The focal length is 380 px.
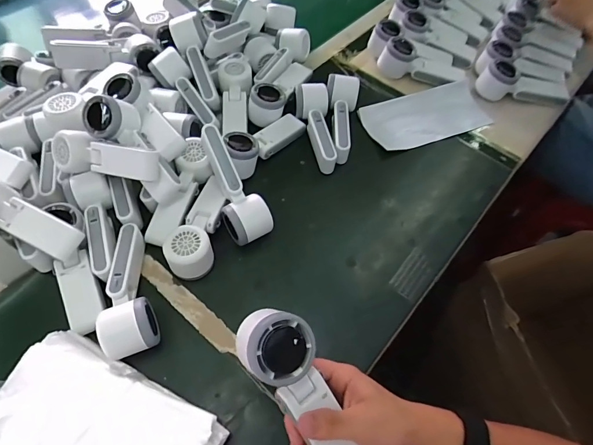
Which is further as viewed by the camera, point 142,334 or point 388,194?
point 388,194

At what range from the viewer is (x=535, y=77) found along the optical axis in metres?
0.751

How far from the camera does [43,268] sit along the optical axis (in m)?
0.477

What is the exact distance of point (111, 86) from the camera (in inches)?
22.07

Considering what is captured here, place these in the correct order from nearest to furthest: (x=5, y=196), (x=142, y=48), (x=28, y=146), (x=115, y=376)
(x=115, y=376) → (x=5, y=196) → (x=28, y=146) → (x=142, y=48)

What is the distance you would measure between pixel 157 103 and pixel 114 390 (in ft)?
1.381

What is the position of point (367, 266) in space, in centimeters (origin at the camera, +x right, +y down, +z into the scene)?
(10.0, 6.2, 52.8)

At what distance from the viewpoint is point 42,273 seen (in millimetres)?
478

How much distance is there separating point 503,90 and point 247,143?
465 millimetres

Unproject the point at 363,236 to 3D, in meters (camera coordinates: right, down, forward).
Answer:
(0.095, 0.019, 0.536)

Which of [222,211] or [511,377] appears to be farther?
[511,377]

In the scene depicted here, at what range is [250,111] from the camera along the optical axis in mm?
631

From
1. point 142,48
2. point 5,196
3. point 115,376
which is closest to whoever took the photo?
point 115,376

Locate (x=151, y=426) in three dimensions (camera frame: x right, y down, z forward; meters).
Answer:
(-0.145, 0.204, 0.377)

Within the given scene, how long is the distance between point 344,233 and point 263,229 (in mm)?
118

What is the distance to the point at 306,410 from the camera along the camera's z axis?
0.326 m

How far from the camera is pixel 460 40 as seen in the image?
2.547 ft

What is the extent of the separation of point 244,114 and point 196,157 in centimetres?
13.2

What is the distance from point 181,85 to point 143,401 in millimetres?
467

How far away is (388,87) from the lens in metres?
0.719

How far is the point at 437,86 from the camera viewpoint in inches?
27.21

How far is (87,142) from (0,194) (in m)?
0.119

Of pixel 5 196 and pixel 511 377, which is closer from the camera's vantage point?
pixel 5 196
